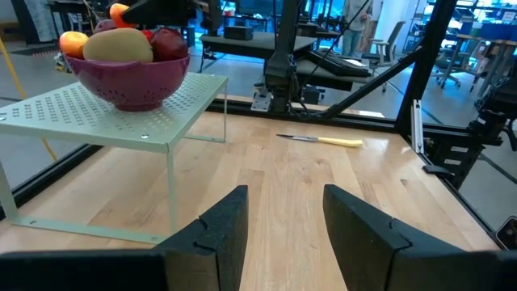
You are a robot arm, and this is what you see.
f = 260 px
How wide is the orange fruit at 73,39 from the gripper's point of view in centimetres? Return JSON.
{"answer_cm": 2.5}

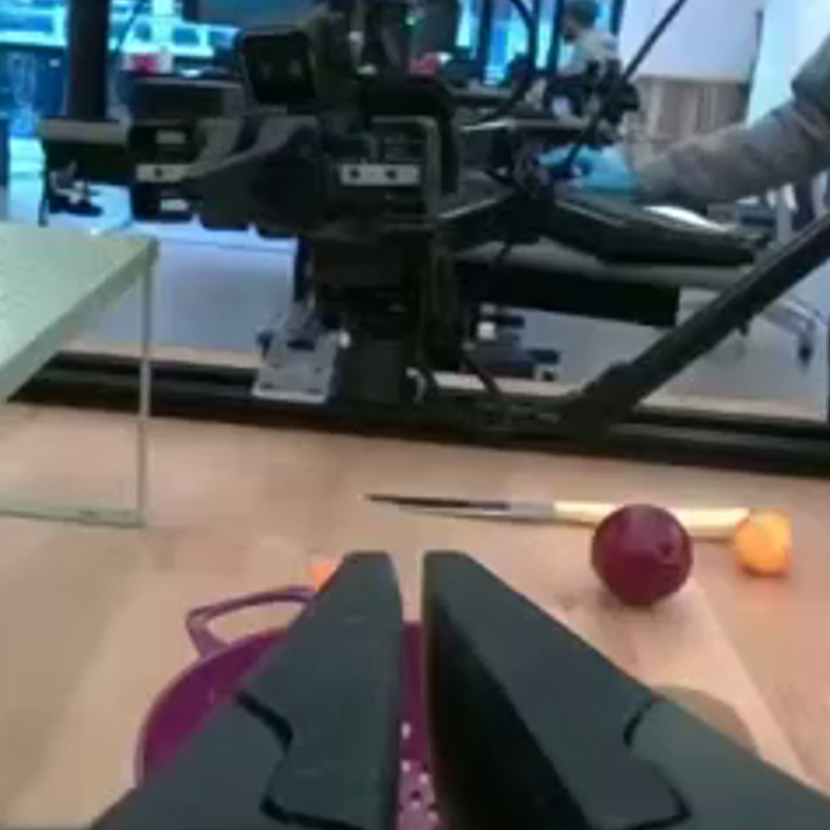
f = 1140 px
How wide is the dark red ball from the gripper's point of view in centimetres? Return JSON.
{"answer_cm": 4.6}

